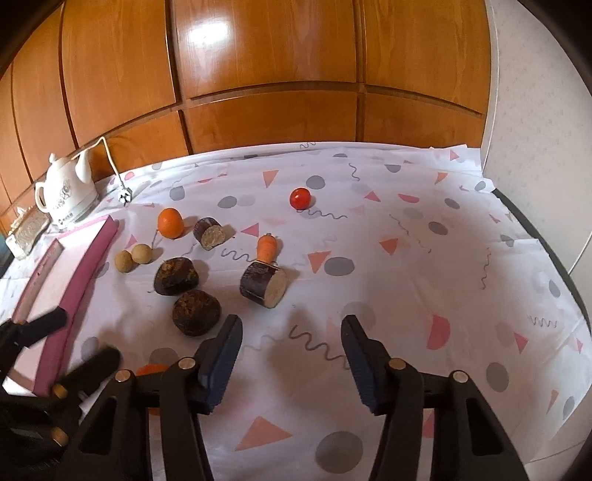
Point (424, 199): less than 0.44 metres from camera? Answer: yep
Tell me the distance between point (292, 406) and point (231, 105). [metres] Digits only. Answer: 0.517
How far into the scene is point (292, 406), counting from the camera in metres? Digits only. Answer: 0.131
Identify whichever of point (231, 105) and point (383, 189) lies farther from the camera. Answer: point (231, 105)
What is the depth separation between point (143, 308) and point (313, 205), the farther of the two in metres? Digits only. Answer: 0.121
